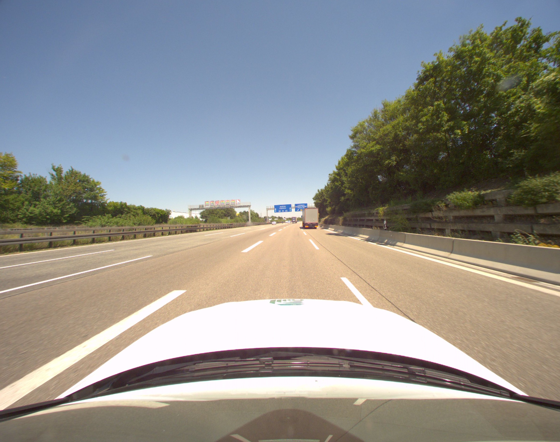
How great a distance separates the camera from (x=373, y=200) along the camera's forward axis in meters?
24.1

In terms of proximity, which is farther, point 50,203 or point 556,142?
point 50,203

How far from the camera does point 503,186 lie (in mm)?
8794

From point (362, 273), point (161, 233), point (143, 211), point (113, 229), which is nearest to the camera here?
point (362, 273)

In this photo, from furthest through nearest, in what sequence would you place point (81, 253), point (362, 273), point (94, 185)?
1. point (94, 185)
2. point (81, 253)
3. point (362, 273)

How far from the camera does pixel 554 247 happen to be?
5081 mm

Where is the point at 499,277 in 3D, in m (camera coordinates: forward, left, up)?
(5.50, -5.65, -1.50)

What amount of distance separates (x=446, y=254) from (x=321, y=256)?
16.1 ft

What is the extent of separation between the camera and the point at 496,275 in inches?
225

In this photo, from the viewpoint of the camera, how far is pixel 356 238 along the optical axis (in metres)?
18.0

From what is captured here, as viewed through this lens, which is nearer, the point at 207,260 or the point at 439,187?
the point at 207,260

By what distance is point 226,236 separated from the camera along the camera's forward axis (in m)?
21.9

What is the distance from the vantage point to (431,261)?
7744 mm

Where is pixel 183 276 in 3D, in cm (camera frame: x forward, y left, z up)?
(591, 284, -159)

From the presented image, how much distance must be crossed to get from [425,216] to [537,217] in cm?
531

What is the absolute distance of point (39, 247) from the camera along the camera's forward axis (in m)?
12.5

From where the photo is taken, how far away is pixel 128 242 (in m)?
16.4

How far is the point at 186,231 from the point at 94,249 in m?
16.8

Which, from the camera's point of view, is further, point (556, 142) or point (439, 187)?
point (439, 187)

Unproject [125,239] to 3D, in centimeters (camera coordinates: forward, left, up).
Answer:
(1891, 1431, -174)

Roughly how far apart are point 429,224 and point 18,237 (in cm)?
2295

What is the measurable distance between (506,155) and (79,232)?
87.2ft

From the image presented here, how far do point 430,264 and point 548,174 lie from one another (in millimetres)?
5385
